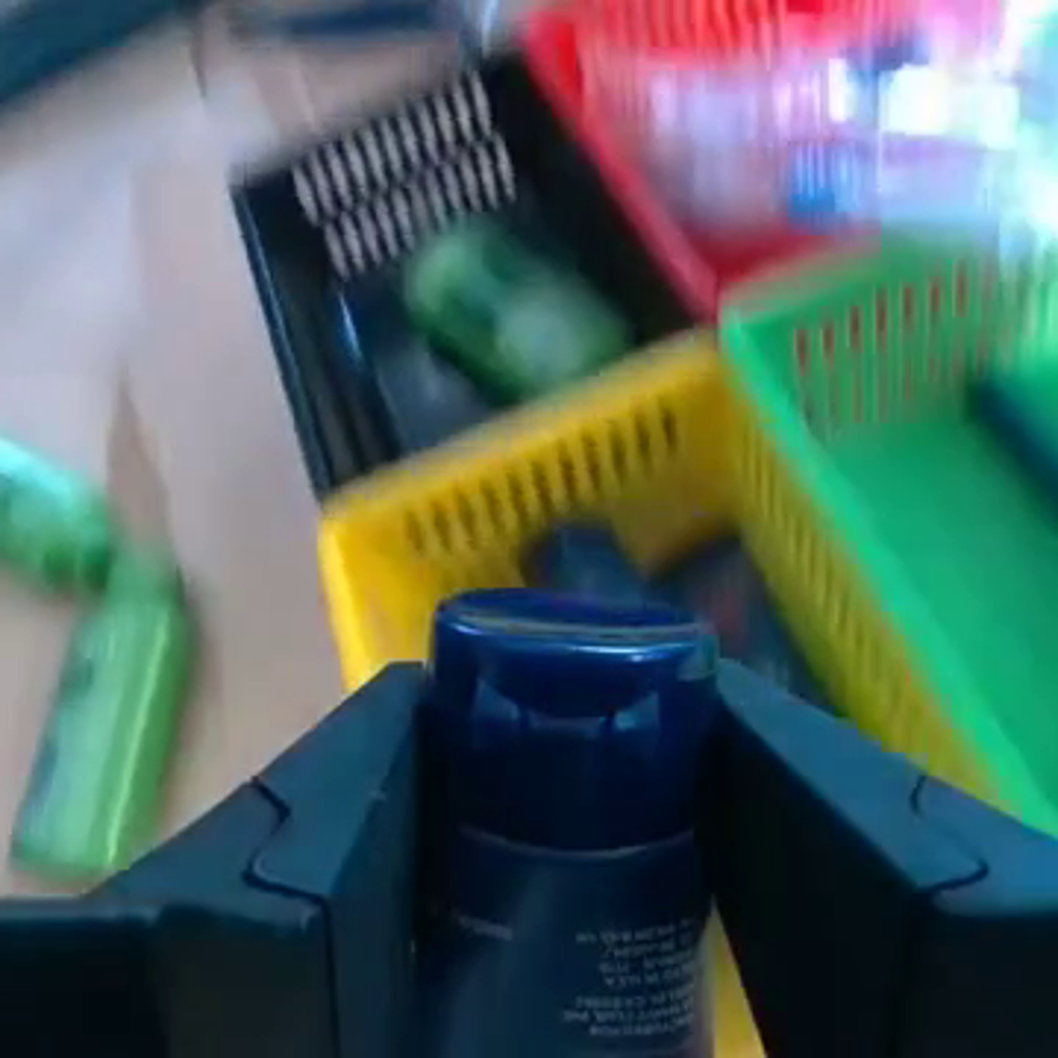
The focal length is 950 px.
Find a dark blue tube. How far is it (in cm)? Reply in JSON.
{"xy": [571, 700], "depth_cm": 8.1}
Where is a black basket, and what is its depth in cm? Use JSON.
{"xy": [468, 151], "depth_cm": 34.1}
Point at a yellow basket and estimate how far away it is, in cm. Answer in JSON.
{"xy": [639, 454], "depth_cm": 24.6}
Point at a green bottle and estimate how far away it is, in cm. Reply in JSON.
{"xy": [10, 501], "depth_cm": 33.0}
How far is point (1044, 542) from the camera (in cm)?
23.9
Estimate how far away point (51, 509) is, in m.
0.324
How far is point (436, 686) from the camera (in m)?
0.088
